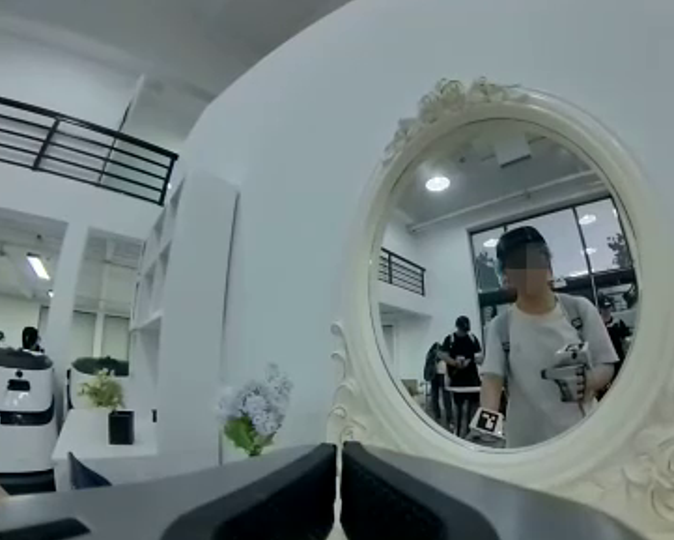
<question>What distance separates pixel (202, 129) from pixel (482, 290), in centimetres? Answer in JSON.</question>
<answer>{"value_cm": 296.8}</answer>
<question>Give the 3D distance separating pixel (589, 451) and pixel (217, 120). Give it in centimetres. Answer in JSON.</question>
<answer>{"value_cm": 272.5}</answer>
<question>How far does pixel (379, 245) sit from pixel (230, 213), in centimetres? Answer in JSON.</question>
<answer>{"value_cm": 93.8}</answer>
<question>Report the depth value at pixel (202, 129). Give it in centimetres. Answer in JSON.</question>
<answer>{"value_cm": 253.7}</answer>
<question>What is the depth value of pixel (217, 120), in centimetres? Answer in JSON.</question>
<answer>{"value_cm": 214.2}</answer>
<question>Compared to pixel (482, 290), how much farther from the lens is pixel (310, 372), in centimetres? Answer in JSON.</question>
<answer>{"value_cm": 21.8}</answer>
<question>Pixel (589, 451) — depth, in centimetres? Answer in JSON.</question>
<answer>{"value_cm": 22.2}</answer>
